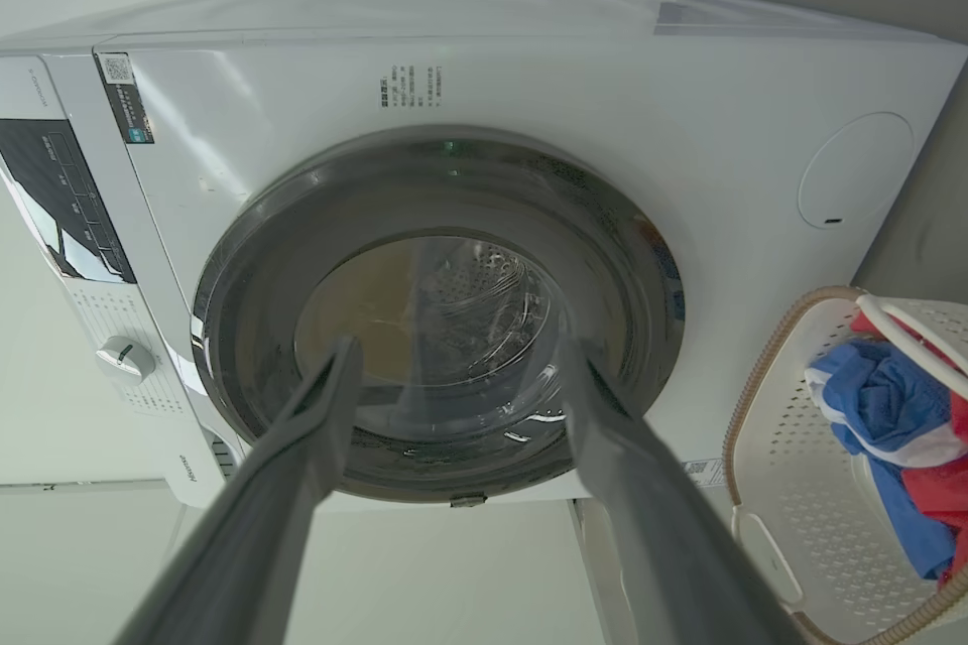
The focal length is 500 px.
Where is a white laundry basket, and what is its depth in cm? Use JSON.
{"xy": [861, 602], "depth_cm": 45.6}
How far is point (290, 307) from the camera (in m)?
0.469
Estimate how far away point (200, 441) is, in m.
0.611
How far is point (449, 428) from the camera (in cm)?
65.2
